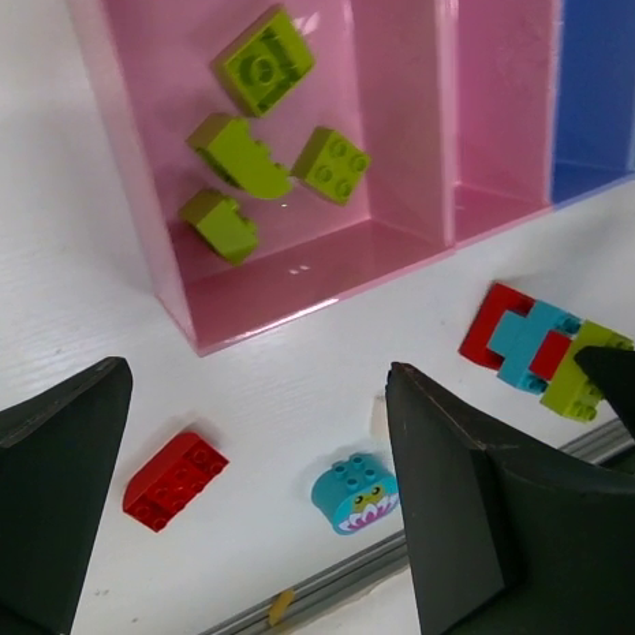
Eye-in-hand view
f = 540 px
1. Swinging the camera right or left would put the blue bin near (605,33) closer to the centre of view. Which is it?
Right
2. When adding a border on one side to centre the narrow pink bin near (153,34), which side is left without a border, right or left?
Right
3. With x growing to the right, is centre_x minus the red lego near (178,474)'s x greater than zero?
Yes
4. To push the red lego near (178,474) off the farther of the photo's left and right edges, which side of it do I poke, left or right?
Left
